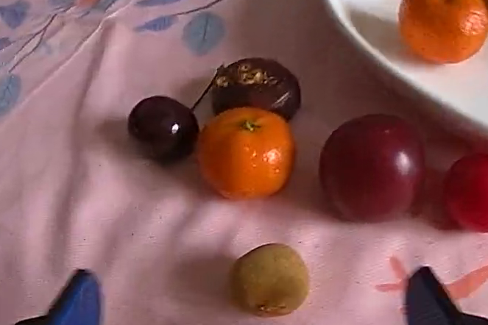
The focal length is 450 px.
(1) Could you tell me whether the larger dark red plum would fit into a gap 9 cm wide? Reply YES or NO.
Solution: YES
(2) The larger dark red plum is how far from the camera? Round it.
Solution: Approximately 15 cm.
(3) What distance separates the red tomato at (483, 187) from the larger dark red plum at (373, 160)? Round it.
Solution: Straight line: 4 cm.
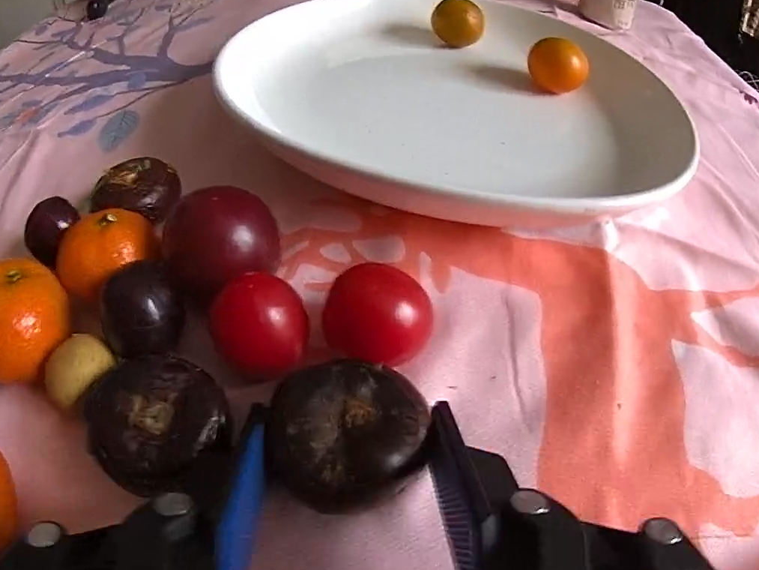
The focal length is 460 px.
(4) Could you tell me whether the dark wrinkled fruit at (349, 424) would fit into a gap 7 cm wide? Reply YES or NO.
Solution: YES
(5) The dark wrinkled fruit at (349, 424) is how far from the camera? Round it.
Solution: Approximately 11 cm.
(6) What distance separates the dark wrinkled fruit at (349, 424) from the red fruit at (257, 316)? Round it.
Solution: Straight line: 4 cm.
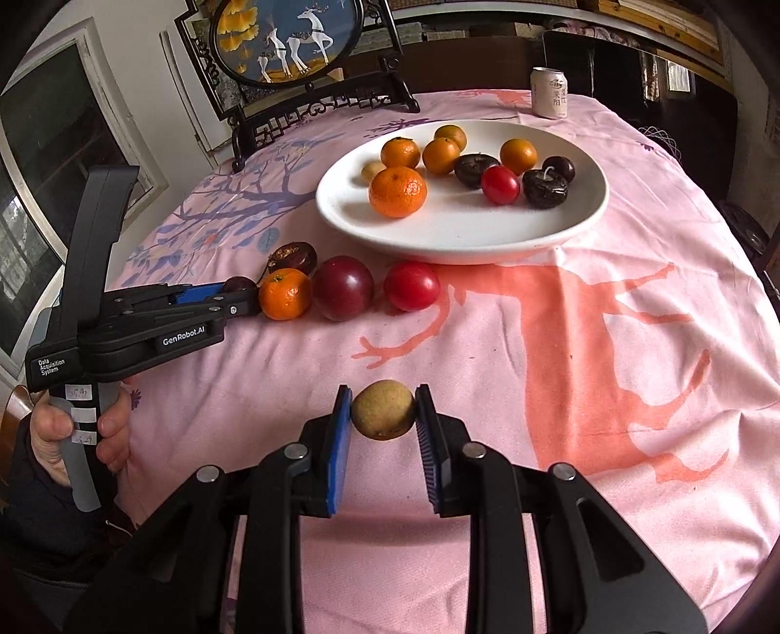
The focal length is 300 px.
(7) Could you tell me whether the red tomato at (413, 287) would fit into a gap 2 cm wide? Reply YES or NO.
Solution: NO
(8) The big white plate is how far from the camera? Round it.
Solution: Approximately 21 cm.
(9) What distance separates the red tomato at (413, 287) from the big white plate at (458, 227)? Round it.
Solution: Straight line: 8 cm.
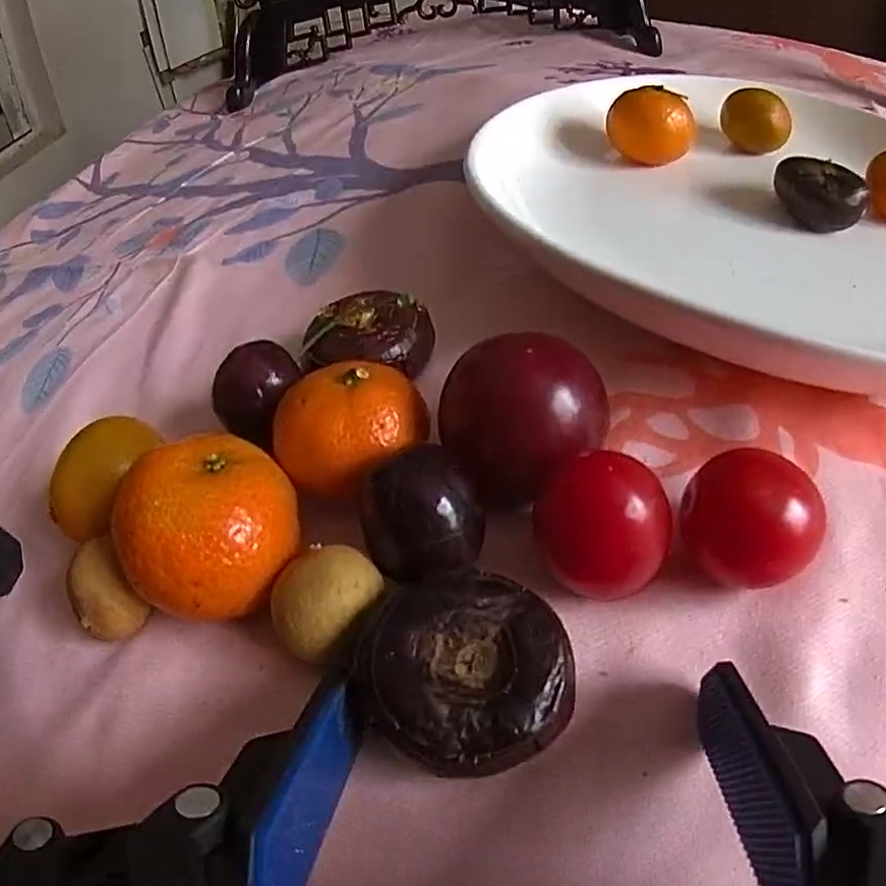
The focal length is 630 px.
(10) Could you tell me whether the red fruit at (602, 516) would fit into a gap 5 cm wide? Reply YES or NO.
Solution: YES
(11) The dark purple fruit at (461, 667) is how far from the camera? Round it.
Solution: Approximately 11 cm.
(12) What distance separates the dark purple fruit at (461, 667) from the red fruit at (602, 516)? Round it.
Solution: Straight line: 4 cm.
